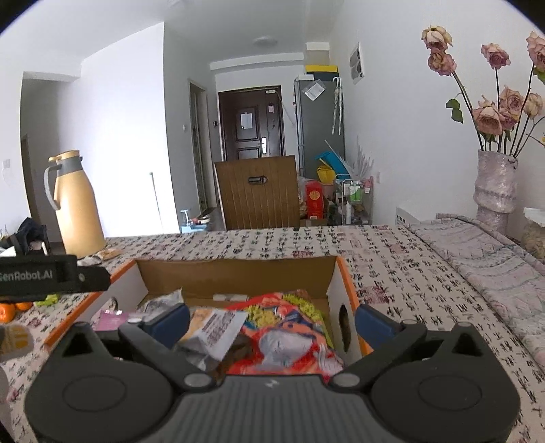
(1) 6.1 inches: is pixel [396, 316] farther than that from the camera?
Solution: yes
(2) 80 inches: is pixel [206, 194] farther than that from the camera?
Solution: yes
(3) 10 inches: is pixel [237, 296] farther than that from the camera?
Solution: yes
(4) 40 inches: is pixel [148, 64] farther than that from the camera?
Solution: yes
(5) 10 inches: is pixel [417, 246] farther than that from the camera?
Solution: yes
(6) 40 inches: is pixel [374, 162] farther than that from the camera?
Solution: yes
